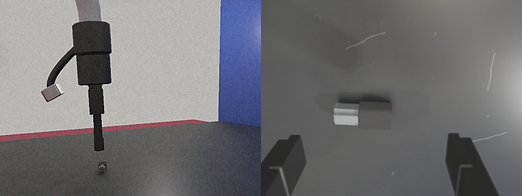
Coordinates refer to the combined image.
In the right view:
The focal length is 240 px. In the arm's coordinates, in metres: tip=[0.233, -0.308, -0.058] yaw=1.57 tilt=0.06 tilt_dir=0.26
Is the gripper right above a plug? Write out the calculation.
Plug: pixel (364, 114)
Where the gripper would land: (377, 109)
Offset right in the picture ≈ -0.007 m
Offset up in the picture ≈ -0.002 m
Picture right, in the arm's axes = (cos(yaw), sin(yaw)) = (cos(1.57), sin(1.57)) = (0.001, 1.000)
Picture up, in the arm's axes = (-sin(yaw), cos(yaw)) = (-1.000, 0.001)
Move = offset right * picture right + offset up * picture up = -0.007 * (0.001, 1.000) + (-0.002) * (-1.000, 0.001) = (0.002, -0.007) m
New position = tip + move = (0.233, -0.308) + (0.002, -0.007) = (0.235, -0.315) m
Length of the move = sqrt(0.002^2 + (-0.007)^2) = 0.007 m
Lined up (within 0.02 m)? 0.007 < 0.02, so yes
